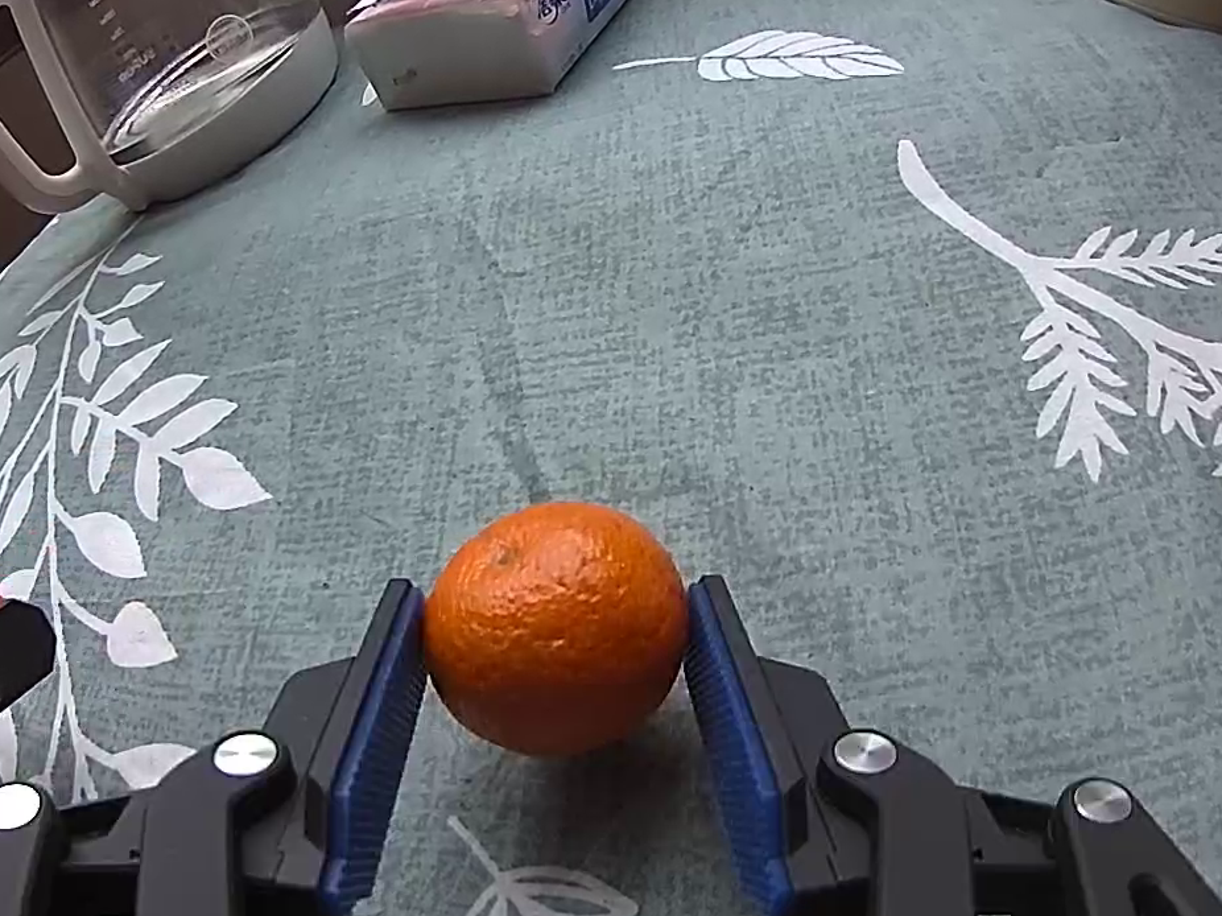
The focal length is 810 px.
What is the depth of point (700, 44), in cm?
28.2
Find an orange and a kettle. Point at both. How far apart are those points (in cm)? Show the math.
Orange: at (558, 614), depth: about 10.5 cm
Kettle: at (169, 24), depth: about 34.4 cm
Offset in the image plane: about 28.9 cm
Depth offset = 34.4 - 10.5 = 23.9 cm
Total distance = sqrt(offset in the image plane^2 + depth offset^2) = sqrt(28.9^2 + 23.9^2) = 37.5 cm
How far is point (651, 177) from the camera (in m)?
0.22
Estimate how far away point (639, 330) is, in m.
0.19
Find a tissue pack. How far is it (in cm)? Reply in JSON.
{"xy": [492, 12], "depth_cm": 27.7}
